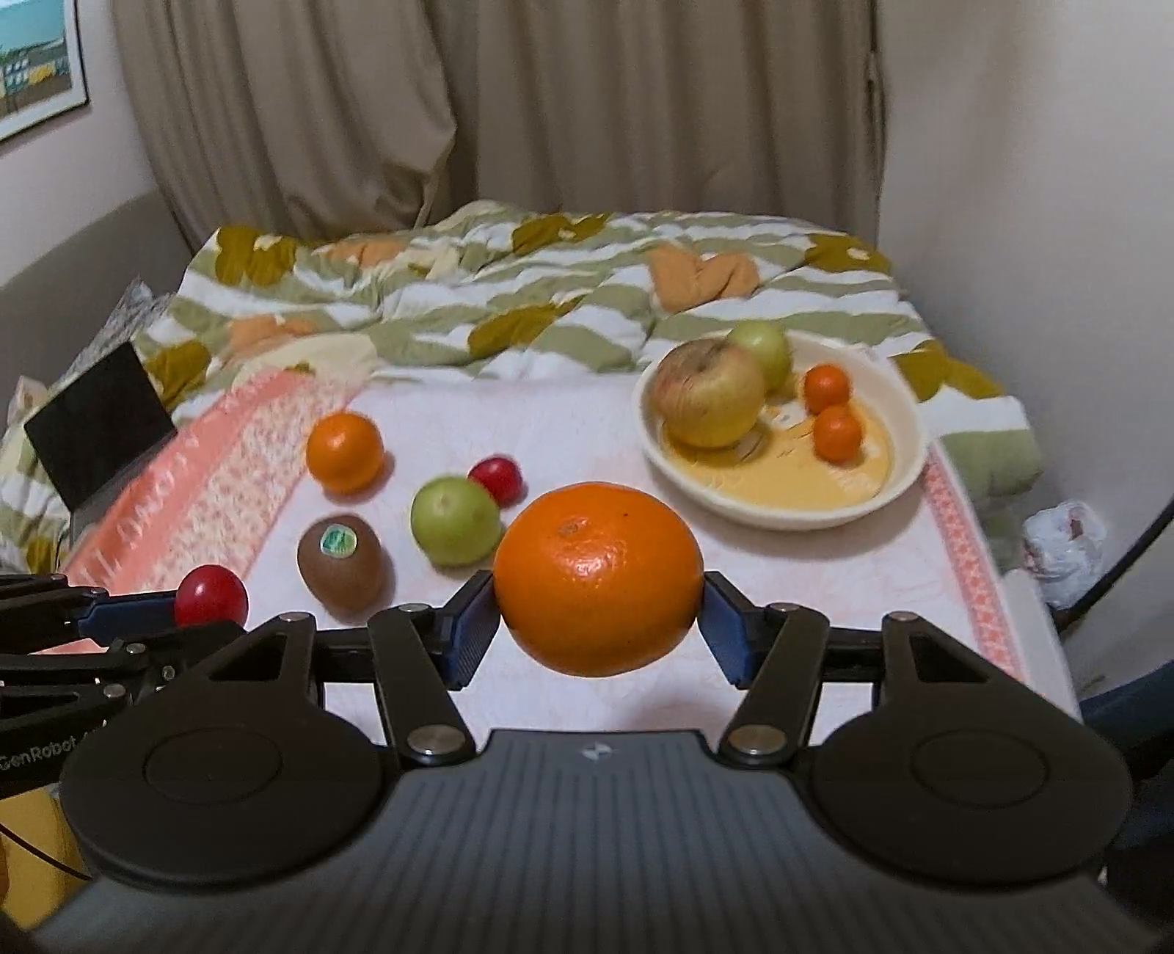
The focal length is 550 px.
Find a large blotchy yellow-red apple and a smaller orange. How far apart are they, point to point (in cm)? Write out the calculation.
Large blotchy yellow-red apple: at (709, 399), depth ~ 32.2 cm
Smaller orange: at (343, 451), depth ~ 34.6 cm
Difference in the image plane ~ 24.0 cm
Depth difference = 34.6 - 32.2 = 2.4 cm
Straight-line distance = sqrt(difference in the image plane**2 + depth difference**2) = sqrt(24.0**2 + 2.4**2) = 24.1 cm
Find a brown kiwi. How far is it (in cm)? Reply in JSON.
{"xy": [340, 561], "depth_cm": 27.4}
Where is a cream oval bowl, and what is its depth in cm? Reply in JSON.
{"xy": [906, 468], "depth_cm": 30.4}
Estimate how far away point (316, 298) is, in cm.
100.5
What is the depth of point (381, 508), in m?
0.354
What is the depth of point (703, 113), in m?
1.212
